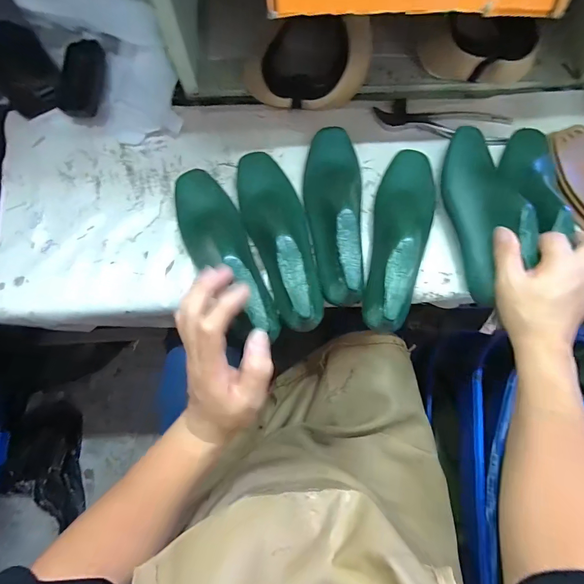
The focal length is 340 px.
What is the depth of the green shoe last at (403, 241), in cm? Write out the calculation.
Edges: (414, 150), (378, 331)
True size: about 22.6 cm
Size in the image = sqrt((414 - 378)^2 + (331 - 150)^2) = 185 px
Depth = focal length * true size / size in the image = 340 * 22.6 / 185 = 41.5 cm
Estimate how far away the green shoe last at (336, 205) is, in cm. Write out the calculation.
Edges: (331, 126), (334, 305)
True size: about 22.2 cm
Size in the image = sqrt((334 - 331)^2 + (305 - 126)^2) = 179 px
Depth = focal length * true size / size in the image = 340 * 22.2 / 179 = 42.2 cm
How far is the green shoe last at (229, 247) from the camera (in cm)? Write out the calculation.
Edges: (206, 172), (272, 340)
True size: about 21.6 cm
Size in the image = sqrt((272 - 206)^2 + (340 - 172)^2) = 180 px
Depth = focal length * true size / size in the image = 340 * 21.6 / 180 = 40.8 cm
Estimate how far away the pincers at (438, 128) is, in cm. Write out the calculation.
Edges: (374, 115), (507, 138)
True size: about 19.3 cm
Size in the image = sqrt((507 - 374)^2 + (138 - 115)^2) = 135 px
Depth = focal length * true size / size in the image = 340 * 19.3 / 135 = 48.6 cm
